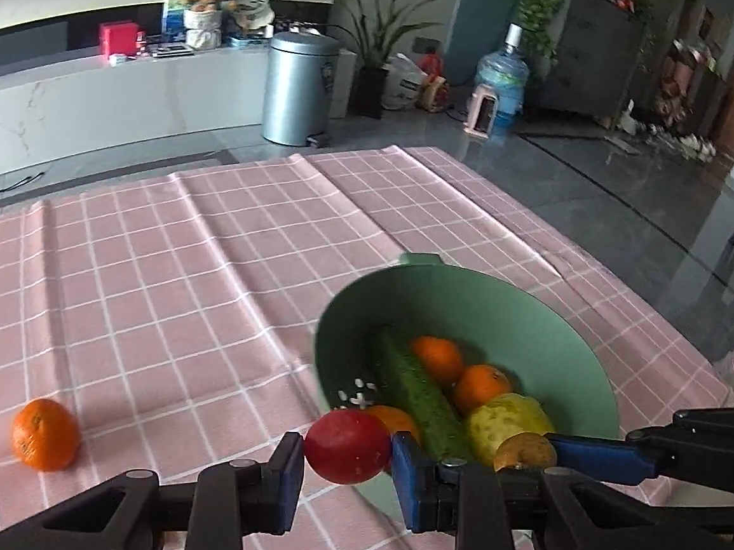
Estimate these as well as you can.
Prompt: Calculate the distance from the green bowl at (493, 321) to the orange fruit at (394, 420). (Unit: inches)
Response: 5

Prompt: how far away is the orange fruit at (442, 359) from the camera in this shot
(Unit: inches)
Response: 13

